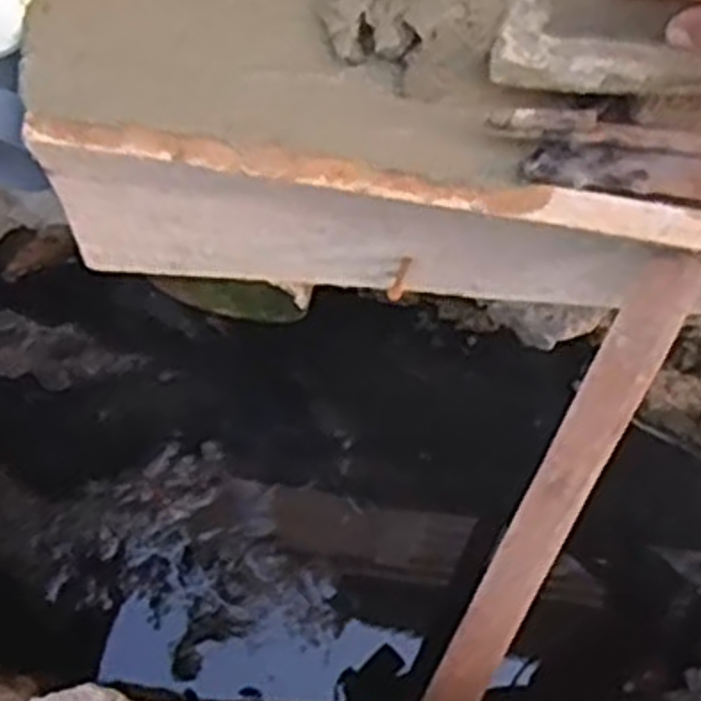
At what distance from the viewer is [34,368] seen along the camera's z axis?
0.895m

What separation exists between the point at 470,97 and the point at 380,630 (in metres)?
0.470

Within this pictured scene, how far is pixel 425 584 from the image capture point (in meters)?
0.845

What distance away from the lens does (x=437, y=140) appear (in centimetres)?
50.8

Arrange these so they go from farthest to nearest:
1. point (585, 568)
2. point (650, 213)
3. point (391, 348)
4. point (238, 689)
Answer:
1. point (585, 568)
2. point (391, 348)
3. point (238, 689)
4. point (650, 213)

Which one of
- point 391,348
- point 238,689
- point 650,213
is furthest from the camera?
point 391,348

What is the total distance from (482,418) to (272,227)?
0.363 meters

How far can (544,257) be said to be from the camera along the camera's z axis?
61.1 cm

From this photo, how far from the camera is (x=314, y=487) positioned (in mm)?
874

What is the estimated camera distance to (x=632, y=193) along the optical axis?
0.498 meters

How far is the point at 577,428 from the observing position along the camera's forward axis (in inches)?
22.21

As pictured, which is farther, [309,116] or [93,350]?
[93,350]

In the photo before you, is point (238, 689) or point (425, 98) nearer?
point (425, 98)

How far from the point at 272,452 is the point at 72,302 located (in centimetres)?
20.5

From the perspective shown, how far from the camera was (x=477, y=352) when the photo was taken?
901 mm

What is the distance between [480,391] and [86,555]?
346 mm

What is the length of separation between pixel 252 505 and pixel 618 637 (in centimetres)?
83.1

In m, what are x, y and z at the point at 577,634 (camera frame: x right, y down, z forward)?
(0.320, 0.400, 1.501)

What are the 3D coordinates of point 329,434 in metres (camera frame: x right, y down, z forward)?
(-0.018, 0.070, 0.894)

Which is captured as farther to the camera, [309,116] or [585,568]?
[585,568]

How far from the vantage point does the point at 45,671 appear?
3.160ft

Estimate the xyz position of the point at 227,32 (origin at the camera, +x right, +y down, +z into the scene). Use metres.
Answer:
(-0.058, -0.148, 0.520)

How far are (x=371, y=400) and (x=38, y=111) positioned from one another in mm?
449
